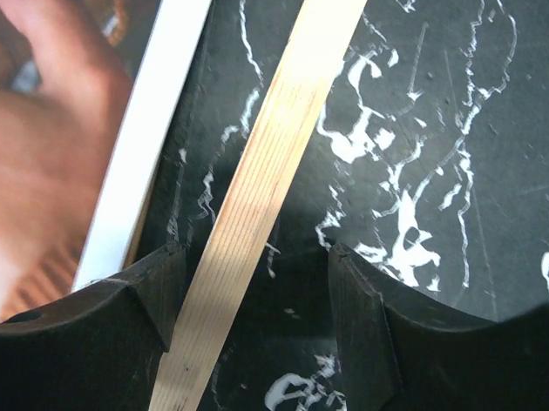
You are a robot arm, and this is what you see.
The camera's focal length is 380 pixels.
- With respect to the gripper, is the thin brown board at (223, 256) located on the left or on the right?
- left
